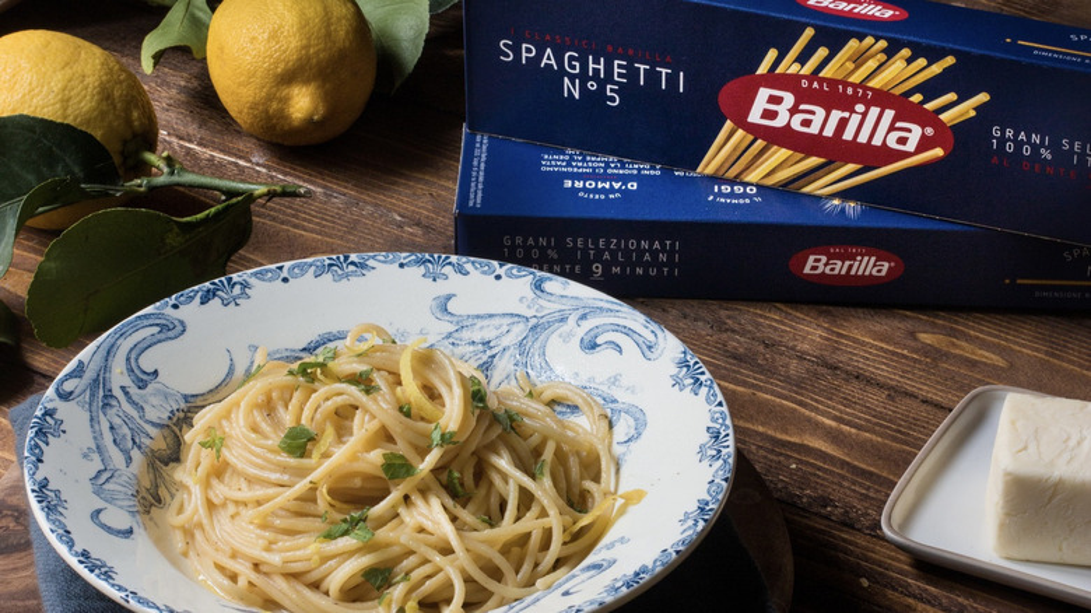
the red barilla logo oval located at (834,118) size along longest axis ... 9 cm
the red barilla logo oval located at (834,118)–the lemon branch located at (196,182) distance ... 25 cm
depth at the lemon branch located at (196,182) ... 66 cm
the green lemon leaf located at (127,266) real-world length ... 9 cm
